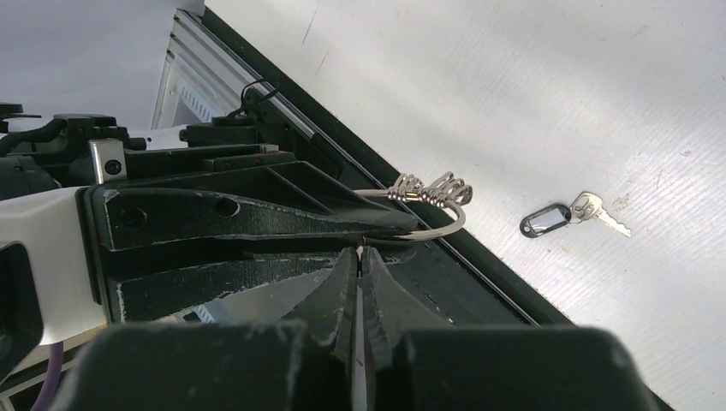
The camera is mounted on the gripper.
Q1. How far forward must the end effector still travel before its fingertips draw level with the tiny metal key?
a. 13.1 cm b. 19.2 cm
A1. a.

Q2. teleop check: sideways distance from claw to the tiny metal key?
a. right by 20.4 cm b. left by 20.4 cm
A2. a.

